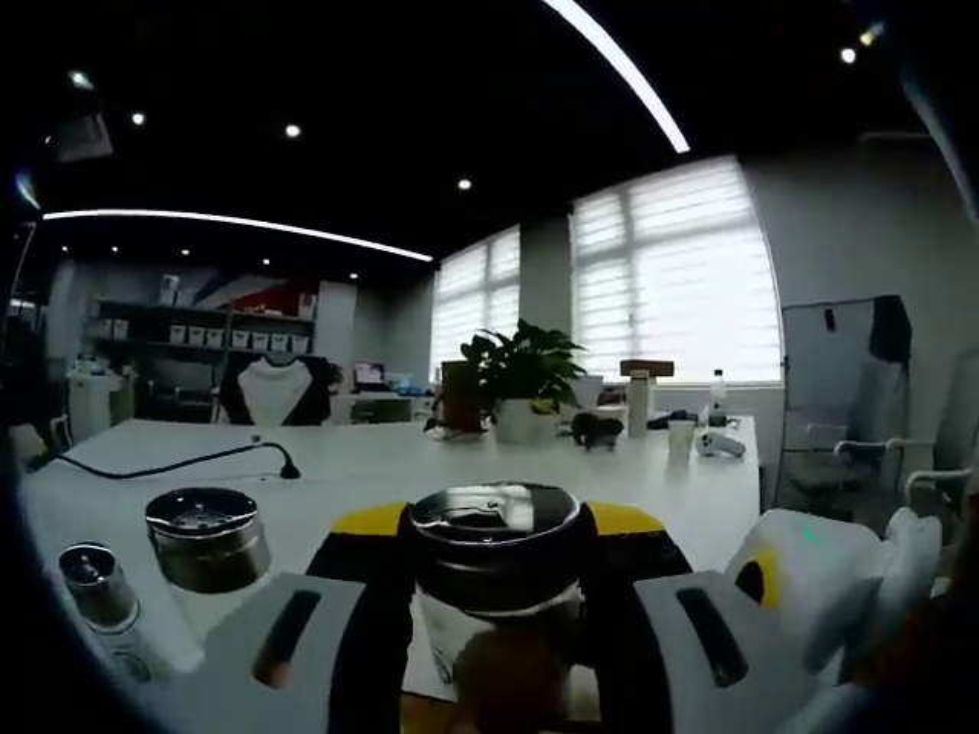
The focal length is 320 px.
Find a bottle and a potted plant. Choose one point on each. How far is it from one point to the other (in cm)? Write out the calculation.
Bottle: pixel (719, 390), depth ≈ 85.9 cm
Potted plant: pixel (525, 370), depth ≈ 93.9 cm
Offset across the image ≈ 63.9 cm
Depth offset = 93.9 - 85.9 = 8.0 cm
Distance = sqrt(offset across the image^2 + depth offset^2) = sqrt(63.9^2 + 8.0^2) = 64.4 cm
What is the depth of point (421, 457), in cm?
68.7
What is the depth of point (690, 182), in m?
1.94
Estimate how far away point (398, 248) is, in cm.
379.2
